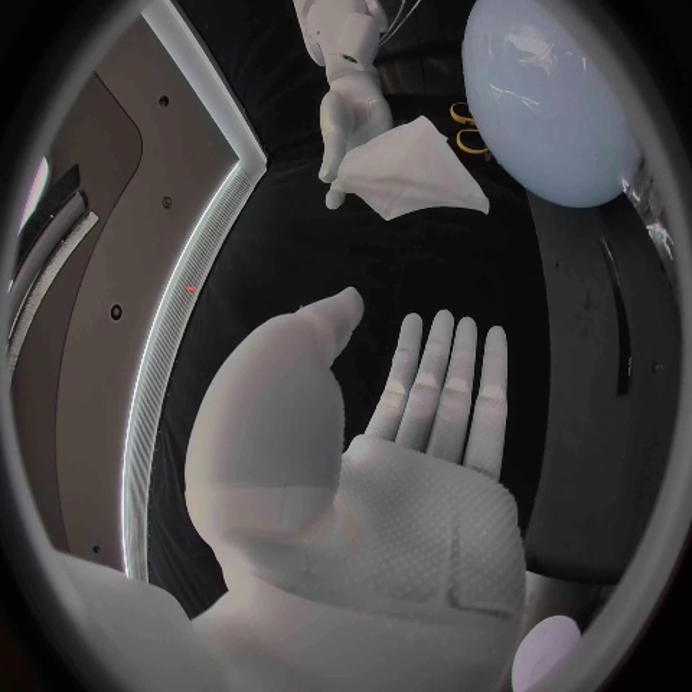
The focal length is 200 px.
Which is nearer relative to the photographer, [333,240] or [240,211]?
[333,240]

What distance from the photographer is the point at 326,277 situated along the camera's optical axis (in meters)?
0.774

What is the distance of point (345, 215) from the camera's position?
0.829m

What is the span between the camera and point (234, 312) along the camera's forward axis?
93.0 cm

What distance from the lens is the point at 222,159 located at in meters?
0.951

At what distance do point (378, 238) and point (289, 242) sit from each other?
45.9cm

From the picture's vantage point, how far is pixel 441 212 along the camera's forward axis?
66.3 centimetres

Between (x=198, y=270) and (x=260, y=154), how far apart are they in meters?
0.855

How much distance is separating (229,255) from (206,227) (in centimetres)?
25.6

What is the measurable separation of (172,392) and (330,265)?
1250 mm

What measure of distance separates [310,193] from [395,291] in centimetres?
71.8

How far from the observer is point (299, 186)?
3.362 feet

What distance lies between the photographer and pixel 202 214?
0.985 metres

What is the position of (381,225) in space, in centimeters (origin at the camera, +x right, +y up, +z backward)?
(13.5, 39.9, -74.8)

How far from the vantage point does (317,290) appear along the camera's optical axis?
77.2 cm

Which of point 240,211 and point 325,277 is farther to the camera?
point 240,211

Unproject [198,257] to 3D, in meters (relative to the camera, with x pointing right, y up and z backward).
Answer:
(-0.993, 0.472, -1.027)

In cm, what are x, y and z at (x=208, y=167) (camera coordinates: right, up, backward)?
(-92.4, 94.3, -89.5)

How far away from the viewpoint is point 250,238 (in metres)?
1.052

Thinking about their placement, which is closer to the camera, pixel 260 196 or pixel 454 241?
pixel 454 241

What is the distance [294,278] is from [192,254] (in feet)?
2.730
